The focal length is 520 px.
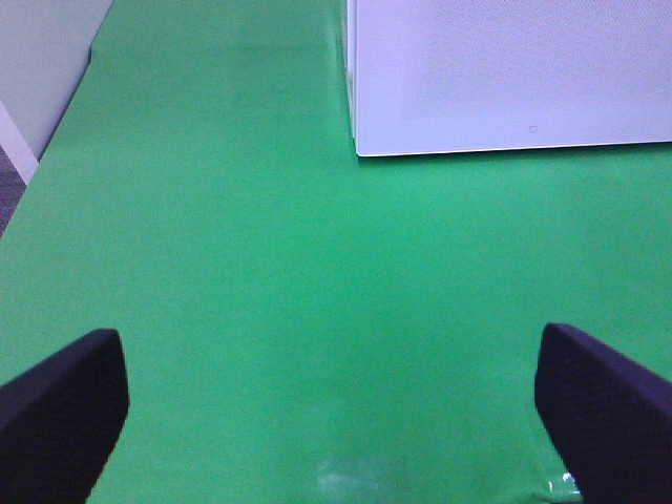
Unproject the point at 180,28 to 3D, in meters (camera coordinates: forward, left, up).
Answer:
(0.791, 0.233, 0.304)

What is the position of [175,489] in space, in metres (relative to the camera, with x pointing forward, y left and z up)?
(0.341, 0.103, -0.170)

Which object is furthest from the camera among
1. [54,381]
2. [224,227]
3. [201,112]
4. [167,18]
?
[167,18]

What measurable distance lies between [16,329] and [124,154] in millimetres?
228

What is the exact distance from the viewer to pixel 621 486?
0.302 ft

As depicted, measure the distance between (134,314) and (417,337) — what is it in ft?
0.77

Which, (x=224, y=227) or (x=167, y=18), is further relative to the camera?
(x=167, y=18)

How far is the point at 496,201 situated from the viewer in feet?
1.66

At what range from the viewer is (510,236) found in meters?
0.47

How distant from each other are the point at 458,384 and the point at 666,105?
358 millimetres

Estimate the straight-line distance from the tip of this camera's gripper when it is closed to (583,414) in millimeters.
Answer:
52

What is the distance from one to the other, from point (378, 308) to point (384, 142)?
18.5 centimetres

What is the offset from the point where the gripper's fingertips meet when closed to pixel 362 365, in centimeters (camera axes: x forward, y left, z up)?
(27.3, -2.2, -7.2)

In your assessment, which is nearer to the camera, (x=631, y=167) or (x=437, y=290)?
(x=437, y=290)

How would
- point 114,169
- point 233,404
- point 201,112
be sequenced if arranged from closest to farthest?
1. point 233,404
2. point 114,169
3. point 201,112

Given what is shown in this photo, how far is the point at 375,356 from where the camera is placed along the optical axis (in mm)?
399

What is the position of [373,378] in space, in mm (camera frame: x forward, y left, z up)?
(386, -29, -111)

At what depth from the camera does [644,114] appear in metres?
0.52

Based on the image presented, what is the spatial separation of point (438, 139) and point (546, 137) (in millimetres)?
111

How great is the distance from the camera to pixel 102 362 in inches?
4.26

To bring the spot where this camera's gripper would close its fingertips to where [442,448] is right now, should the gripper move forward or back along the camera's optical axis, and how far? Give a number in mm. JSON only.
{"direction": "forward", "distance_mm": 228}

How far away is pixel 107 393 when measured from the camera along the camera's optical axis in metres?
0.11

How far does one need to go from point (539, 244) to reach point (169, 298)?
329 millimetres

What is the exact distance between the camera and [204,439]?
14.28 inches

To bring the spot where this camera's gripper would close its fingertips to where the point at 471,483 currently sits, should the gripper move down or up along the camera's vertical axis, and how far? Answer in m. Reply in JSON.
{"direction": "down", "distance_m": 0.130}

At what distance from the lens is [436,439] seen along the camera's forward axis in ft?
1.16

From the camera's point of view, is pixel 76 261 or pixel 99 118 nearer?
pixel 76 261
